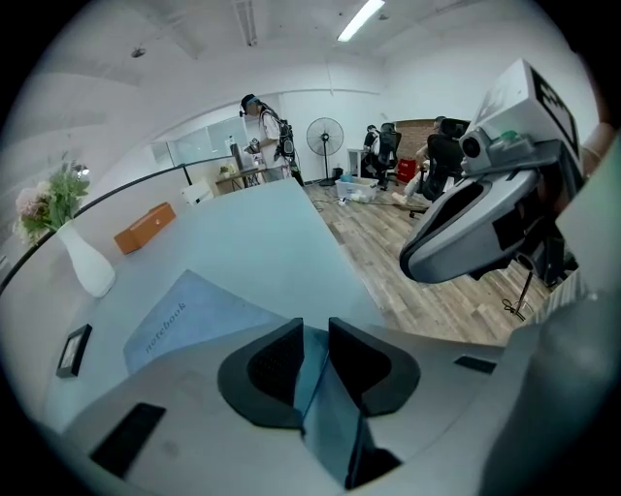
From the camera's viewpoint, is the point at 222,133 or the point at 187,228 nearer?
the point at 187,228

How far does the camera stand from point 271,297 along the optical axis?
14.6cm

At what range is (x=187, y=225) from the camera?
1.238 ft

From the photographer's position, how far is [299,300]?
0.460 feet

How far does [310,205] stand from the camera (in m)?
0.34

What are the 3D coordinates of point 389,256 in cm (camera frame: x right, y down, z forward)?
(67.9, 8.3, 122.5)

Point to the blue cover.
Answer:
(183, 316)

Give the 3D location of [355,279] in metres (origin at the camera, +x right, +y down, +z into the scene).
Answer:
(0.045, 0.035, 0.152)

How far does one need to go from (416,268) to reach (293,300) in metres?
0.11

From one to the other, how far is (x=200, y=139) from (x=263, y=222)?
404.0 centimetres

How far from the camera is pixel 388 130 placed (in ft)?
6.87

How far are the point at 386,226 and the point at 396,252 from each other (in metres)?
0.47

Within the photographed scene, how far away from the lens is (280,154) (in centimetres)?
150.0

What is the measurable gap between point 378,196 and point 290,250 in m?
2.63

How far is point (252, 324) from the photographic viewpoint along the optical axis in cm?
11.9

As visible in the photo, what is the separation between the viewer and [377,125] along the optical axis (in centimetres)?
280.2

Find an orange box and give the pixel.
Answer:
(145, 228)

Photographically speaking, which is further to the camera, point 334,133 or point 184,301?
point 334,133

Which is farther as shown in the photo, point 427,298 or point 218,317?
point 427,298
